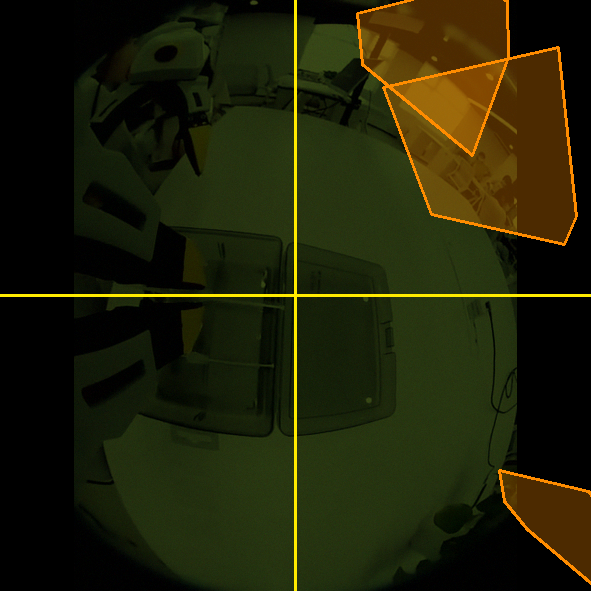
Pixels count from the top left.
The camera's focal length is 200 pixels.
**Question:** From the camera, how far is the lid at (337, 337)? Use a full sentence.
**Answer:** The range from the camera to the lid at (337, 337) is 171 mm.

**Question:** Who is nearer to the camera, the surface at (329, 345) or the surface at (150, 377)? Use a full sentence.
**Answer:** For the surface at (329, 345) versus the surface at (150, 377), closer to the camera is the surface at (150, 377).

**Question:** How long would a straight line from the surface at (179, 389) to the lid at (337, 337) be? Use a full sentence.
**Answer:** Between the surface at (179, 389) and the lid at (337, 337), the distance is 154 mm.

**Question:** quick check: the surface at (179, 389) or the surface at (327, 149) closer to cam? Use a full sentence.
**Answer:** Between the surface at (179, 389) and the surface at (327, 149), the lens is nearest to the surface at (179, 389).

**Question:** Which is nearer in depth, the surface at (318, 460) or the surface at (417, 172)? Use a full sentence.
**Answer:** Looking at the surface at (318, 460) and the surface at (417, 172), the camera sits closer to the surface at (318, 460).

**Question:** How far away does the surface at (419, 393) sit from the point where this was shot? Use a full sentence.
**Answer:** The surface at (419, 393) appears at a camera distance of 194 mm.

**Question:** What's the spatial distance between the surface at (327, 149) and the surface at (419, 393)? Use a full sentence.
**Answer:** The distance from the surface at (327, 149) to the surface at (419, 393) is 503 mm.

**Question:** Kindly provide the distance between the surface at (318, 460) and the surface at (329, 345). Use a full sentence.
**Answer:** The direct distance between the surface at (318, 460) and the surface at (329, 345) works out to 126 mm.

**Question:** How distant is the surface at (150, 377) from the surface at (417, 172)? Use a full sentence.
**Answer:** The actual distance between the surface at (417, 172) and the surface at (150, 377) is close to 805 mm.

